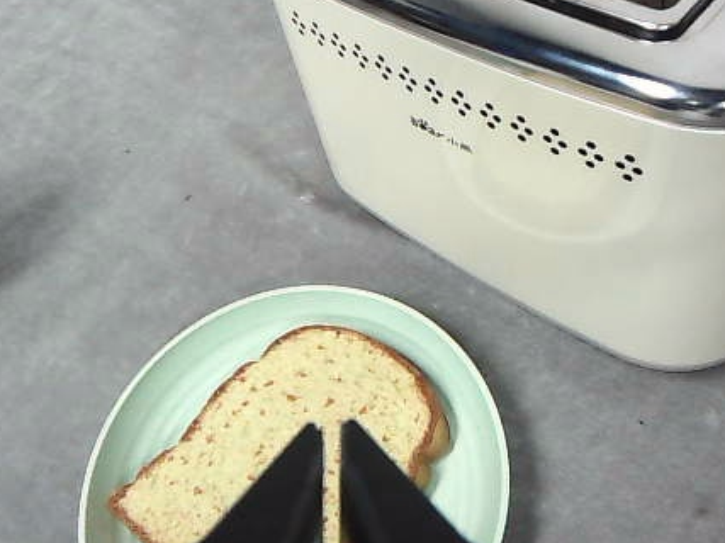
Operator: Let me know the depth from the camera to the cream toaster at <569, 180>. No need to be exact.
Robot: 28cm
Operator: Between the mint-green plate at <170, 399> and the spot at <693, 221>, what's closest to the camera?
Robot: the spot at <693, 221>
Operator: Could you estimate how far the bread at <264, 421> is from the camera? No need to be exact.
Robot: 36cm
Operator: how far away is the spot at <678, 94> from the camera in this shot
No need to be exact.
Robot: 23cm
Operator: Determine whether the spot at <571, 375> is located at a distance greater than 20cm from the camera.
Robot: yes
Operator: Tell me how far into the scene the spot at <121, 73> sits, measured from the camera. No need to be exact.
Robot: 58cm
